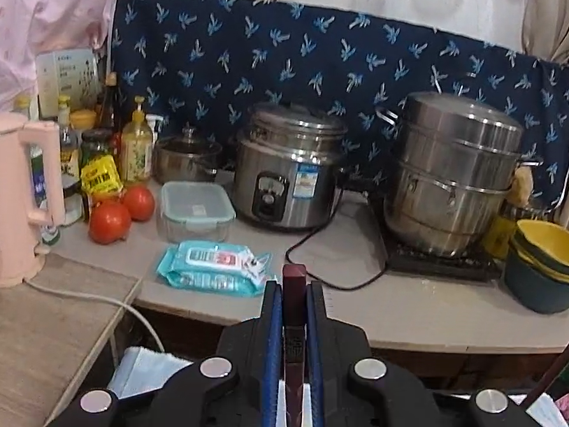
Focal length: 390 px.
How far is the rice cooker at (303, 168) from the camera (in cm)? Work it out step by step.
Real size ≈ 23.2 cm
Edge pixels: (236, 161), (340, 172)
Size in pixels = sqrt((340 - 236)^2 + (172 - 161)^2) = 105 px
Distance = focal length * real size / size in pixels = 390 * 23.2 / 105 = 86.2 cm
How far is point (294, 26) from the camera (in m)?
0.990
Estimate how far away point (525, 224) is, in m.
0.804
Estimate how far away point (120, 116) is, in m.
0.957
